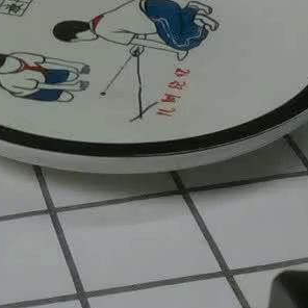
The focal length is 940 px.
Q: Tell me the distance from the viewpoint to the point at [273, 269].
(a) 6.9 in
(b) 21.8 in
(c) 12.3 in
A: c
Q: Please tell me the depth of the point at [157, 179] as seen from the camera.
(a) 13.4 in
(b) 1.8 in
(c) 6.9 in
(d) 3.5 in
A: a
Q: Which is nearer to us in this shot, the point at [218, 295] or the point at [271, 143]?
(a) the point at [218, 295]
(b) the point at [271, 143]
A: a
